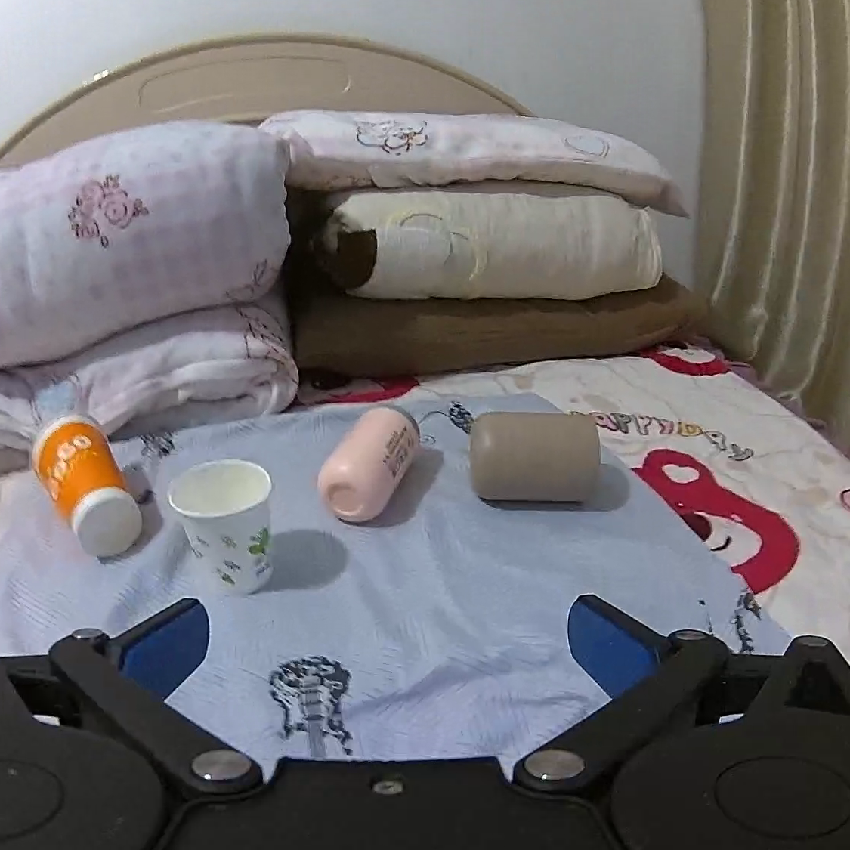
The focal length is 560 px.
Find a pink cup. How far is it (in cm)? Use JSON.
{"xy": [368, 463], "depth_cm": 45.0}
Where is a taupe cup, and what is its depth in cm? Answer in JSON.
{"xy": [534, 456], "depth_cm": 45.0}
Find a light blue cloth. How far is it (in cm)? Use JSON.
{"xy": [441, 601], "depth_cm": 39.3}
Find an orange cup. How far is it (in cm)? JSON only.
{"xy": [83, 483], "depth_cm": 41.8}
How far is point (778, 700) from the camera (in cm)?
6.0
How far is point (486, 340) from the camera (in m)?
0.748
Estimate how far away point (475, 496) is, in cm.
49.5
